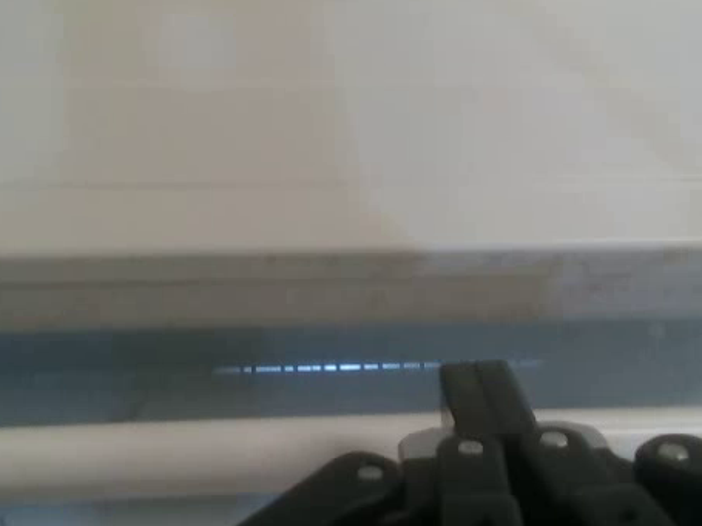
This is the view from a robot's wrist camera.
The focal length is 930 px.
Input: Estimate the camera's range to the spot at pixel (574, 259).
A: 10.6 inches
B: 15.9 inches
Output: A: 10.6 inches
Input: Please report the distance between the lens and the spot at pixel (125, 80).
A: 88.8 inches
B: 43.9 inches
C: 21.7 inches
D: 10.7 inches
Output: D: 10.7 inches
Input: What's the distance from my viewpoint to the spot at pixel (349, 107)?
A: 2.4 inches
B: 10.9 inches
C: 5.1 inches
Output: B: 10.9 inches
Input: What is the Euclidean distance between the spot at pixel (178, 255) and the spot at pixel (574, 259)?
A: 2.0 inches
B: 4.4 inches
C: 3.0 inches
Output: B: 4.4 inches
